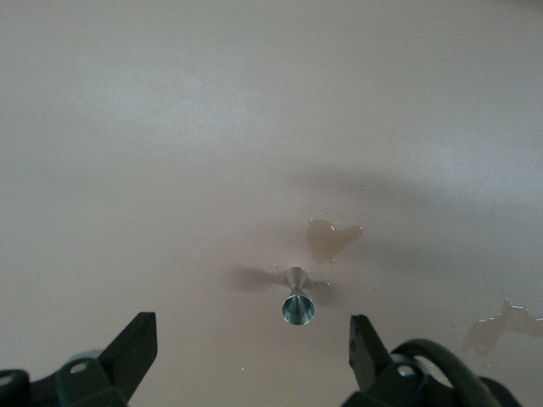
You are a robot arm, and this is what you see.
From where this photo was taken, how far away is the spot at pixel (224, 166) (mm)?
553 millimetres.

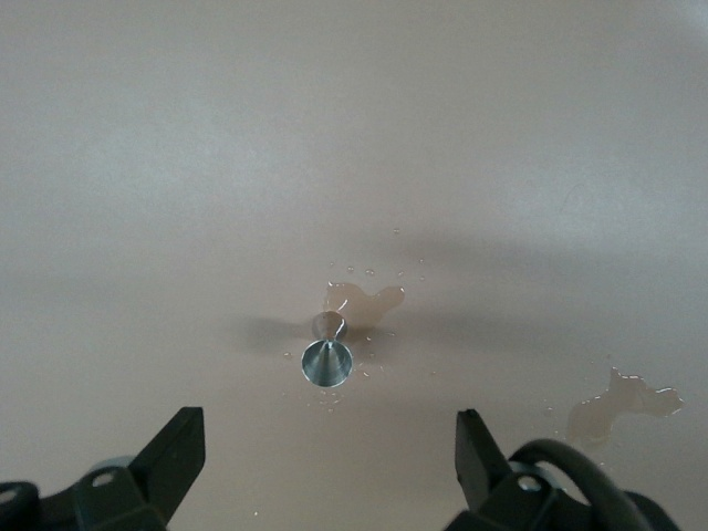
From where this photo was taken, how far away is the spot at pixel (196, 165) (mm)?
482 millimetres.

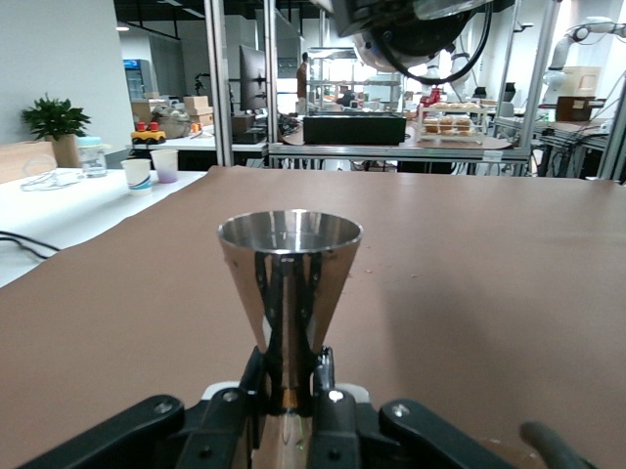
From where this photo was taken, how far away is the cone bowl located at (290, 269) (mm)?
102 millimetres.

